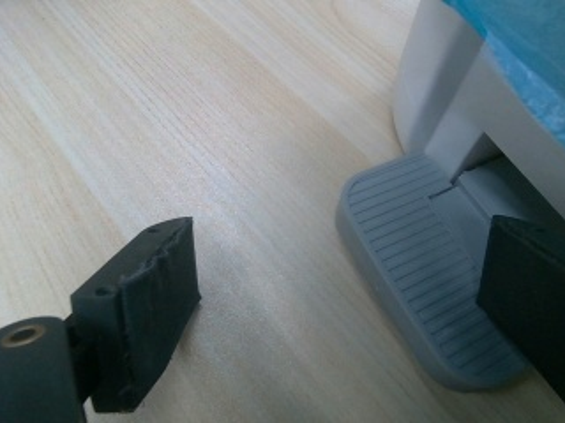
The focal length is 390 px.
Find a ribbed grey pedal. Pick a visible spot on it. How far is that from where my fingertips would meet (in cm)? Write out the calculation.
Where the fingertips would meet: pixel (333, 233), depth ≈ 11.2 cm
Ribbed grey pedal: pixel (401, 233), depth ≈ 11.4 cm
Ahead = object depth − fingertip depth = 11.4 − 11.2 = 0.2 cm
Right of the fingertips ≈ 2.0 cm
Down from the fingertips ≈ 0.0 cm
Total distance = √(ahead² + right² + down²) = √(0.2² + 2.0² + 0.0²) = 2.0 cm
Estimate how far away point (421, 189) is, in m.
0.123
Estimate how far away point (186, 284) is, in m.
0.084
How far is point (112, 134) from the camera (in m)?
0.131
